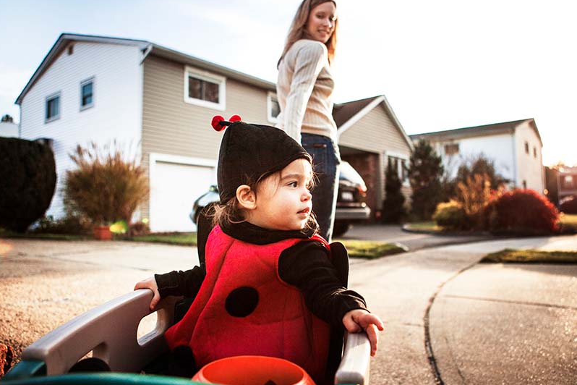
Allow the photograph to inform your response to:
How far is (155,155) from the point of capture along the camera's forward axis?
1209 cm

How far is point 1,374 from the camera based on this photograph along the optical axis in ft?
4.62

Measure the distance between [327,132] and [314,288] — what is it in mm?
1463

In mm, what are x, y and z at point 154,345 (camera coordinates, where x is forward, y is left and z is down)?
(1519, 479, 546)

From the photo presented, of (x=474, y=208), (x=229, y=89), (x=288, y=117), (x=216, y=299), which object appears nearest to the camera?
(x=216, y=299)

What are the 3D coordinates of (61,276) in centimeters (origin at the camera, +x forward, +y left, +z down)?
(362, 192, 71)

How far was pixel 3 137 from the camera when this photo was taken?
959cm

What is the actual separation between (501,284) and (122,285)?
3.21 m

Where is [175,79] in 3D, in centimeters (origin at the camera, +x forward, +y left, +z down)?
(1277, 342, -340)

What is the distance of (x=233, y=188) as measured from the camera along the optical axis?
147 cm

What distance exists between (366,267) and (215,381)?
4040 mm

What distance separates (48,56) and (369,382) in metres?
17.4

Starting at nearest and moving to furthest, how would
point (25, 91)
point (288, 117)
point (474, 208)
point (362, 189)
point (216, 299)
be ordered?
point (216, 299) → point (288, 117) → point (362, 189) → point (474, 208) → point (25, 91)

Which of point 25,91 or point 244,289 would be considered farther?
point 25,91

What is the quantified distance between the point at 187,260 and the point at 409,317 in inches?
122

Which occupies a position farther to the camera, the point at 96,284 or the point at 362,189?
the point at 362,189

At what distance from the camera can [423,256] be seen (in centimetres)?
593

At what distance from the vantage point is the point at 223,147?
4.92 ft

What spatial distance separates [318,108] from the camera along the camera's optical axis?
2540mm

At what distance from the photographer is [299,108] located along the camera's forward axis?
2.34 metres

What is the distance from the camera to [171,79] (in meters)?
12.7

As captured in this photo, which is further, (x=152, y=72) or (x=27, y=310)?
(x=152, y=72)

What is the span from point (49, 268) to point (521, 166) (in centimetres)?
2872
